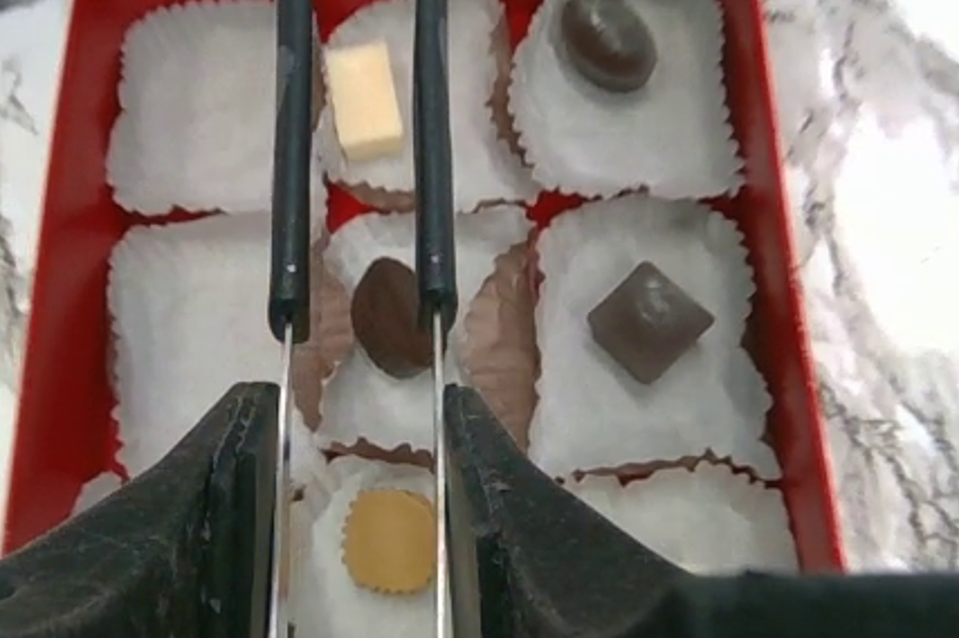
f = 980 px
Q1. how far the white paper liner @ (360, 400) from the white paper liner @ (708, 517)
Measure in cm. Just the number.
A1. 10.2

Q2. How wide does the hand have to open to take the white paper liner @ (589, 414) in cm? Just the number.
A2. 5.7

